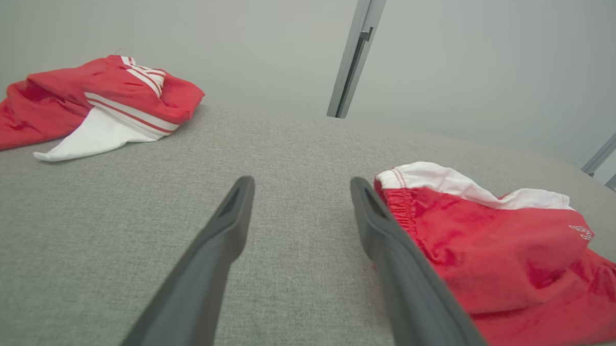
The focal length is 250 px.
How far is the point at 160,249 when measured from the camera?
187 mm

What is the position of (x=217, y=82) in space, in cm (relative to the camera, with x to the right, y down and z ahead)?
(-24.5, -24.6, 67.8)

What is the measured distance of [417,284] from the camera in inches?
2.39

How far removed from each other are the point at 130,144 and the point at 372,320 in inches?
11.60

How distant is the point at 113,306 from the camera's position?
0.15 m

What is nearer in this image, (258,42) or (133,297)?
(133,297)

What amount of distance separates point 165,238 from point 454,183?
24.9 centimetres

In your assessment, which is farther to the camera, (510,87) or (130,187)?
(510,87)

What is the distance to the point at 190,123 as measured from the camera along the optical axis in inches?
13.14

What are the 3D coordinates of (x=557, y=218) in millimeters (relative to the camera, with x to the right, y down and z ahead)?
(240, 44, 230)

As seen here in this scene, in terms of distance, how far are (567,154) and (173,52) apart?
4.493ft

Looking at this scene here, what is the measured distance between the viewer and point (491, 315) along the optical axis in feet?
0.53

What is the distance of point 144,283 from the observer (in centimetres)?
16.8

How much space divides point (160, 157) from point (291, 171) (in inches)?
5.52

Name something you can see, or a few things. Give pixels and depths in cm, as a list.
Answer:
- garment (495, 256): 15.4 cm

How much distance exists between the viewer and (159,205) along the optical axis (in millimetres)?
217

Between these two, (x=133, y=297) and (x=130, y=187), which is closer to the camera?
(x=133, y=297)

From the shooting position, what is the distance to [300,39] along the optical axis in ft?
2.05
